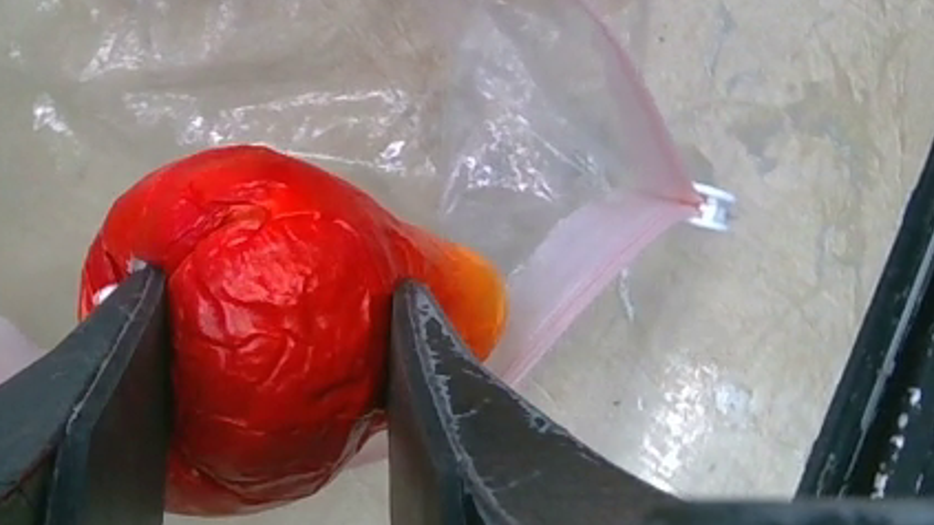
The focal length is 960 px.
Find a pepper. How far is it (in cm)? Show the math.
Pixel: (279, 347)
Opposite edges: (220, 148), (360, 448)
Apparent size = √((360 − 220)² + (448 − 148)²) = 331 px
Physical size ≈ 4.9 cm
Distance from the camera = focal length × physical size ÷ apparent size = 960 × 4.9 ÷ 331 = 14.2 cm
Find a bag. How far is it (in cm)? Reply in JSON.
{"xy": [268, 29], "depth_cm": 28.7}
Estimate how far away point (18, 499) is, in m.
0.069
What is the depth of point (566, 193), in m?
0.275
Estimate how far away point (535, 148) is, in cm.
27.9
